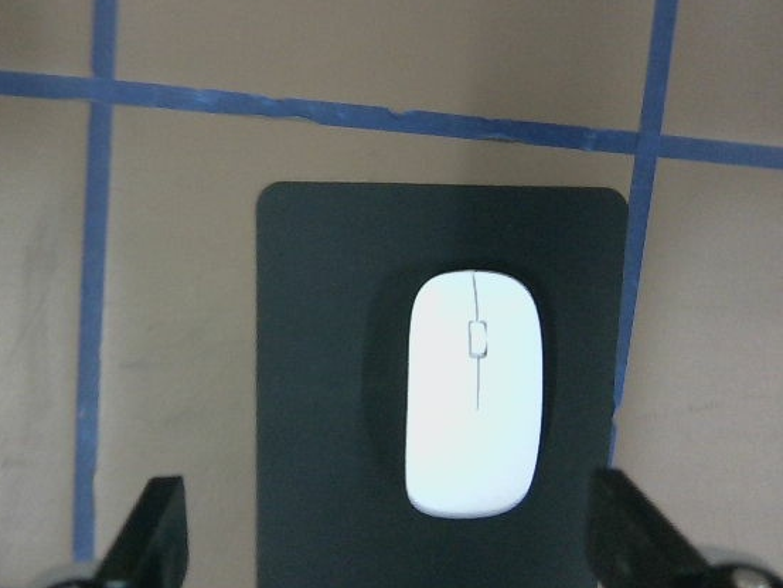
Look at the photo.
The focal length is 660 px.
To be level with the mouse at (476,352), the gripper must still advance 13.1 cm.
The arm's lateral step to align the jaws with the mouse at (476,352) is 5.1 cm right.
